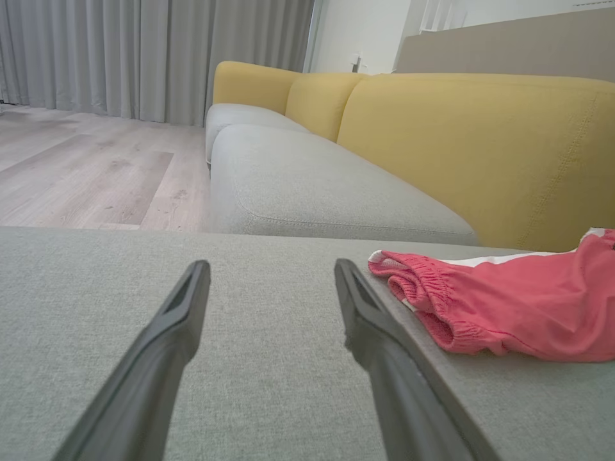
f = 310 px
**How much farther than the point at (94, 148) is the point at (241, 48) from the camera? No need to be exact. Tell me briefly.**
About 1.3 meters further away.

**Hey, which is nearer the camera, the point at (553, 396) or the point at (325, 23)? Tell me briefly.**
It looks like the point at (553, 396) is nearer.

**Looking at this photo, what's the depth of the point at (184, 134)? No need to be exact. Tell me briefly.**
The depth is 2.8 meters.

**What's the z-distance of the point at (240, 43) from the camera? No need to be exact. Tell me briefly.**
3.2 meters, roughly.

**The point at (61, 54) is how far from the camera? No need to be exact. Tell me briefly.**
That's 2.7 meters.

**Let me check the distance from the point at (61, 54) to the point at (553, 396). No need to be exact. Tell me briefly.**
That's roughly 4.0 meters.

